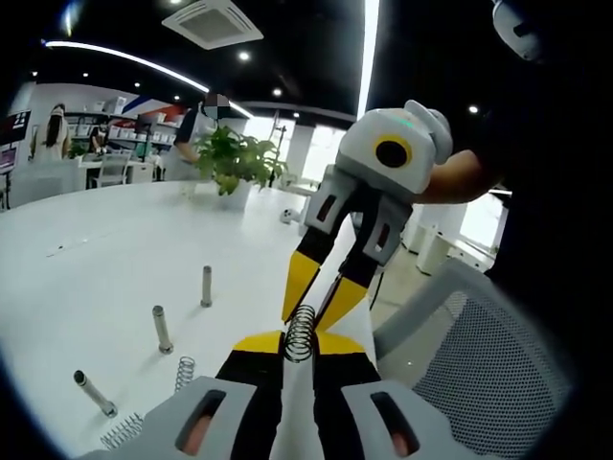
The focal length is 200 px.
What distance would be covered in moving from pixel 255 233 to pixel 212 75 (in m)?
4.802

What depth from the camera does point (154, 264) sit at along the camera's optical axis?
27.9 centimetres

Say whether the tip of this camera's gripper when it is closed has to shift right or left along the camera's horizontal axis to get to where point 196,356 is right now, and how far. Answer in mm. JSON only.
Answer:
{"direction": "left", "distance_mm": 113}

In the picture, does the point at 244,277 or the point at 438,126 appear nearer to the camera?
the point at 438,126

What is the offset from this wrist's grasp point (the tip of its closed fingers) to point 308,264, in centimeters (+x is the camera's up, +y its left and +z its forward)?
(4.1, 0.0, 1.6)

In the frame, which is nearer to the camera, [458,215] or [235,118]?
[458,215]

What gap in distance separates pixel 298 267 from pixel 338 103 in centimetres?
479.2

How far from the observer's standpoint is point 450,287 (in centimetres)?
21.3

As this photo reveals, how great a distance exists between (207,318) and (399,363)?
27.1cm

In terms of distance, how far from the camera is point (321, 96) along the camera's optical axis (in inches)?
143.97

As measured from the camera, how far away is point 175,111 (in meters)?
3.611

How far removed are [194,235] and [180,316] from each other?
0.917 feet

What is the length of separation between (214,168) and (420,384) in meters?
0.869

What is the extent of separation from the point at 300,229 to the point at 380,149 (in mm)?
607

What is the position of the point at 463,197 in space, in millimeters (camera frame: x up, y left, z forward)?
(68, -268, 257)

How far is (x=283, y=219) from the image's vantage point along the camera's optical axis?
0.769 metres

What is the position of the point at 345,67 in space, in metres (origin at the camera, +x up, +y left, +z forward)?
(2.836, -0.699, 2.426)

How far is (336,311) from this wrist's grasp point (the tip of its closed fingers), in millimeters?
23

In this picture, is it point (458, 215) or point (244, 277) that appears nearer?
point (244, 277)

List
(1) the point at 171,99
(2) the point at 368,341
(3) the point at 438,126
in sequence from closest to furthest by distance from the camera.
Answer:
(3) the point at 438,126, (2) the point at 368,341, (1) the point at 171,99

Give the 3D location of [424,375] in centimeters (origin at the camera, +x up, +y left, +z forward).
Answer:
(-17.6, -15.6, 18.1)

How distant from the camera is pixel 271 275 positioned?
36.9 centimetres

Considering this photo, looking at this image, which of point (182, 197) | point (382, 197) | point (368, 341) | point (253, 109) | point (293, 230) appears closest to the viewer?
point (382, 197)

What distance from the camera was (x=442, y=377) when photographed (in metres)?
0.154

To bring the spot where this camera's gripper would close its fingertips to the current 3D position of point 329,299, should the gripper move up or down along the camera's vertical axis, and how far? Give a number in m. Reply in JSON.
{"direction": "up", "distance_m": 0.019}

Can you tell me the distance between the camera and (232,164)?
704 mm

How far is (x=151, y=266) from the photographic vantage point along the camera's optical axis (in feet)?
0.890
